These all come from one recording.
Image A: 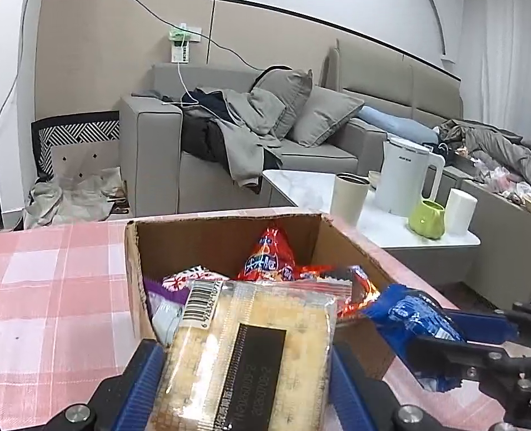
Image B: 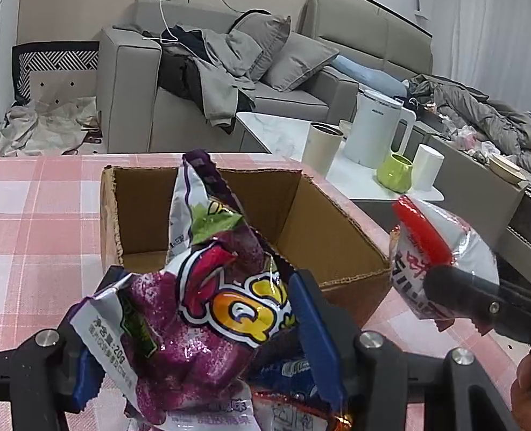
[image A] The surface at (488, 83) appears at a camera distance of 3.39 meters.
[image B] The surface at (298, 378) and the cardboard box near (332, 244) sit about 0.16 meters from each other.
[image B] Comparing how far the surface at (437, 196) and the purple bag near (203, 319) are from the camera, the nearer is the purple bag near (203, 319).
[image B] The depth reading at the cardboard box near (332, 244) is 0.36 meters.
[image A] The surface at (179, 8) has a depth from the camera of 2.15 meters.
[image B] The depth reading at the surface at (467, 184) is 1.32 meters.
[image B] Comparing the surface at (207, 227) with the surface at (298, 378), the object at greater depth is the surface at (298, 378).
